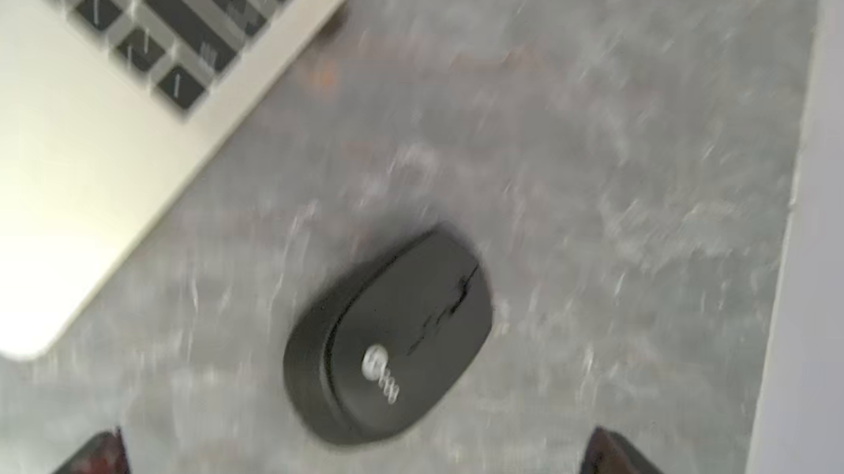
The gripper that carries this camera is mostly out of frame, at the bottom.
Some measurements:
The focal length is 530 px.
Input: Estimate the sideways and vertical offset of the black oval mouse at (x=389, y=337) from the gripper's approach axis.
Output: Right by 0.5 inches / down by 2.4 inches.
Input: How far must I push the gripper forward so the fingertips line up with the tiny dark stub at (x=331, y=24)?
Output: About 6.8 inches.
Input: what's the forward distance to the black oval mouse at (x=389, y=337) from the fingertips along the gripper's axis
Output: About 3.8 inches.
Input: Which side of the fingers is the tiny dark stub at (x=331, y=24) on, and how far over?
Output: Left by 0.4 inches.
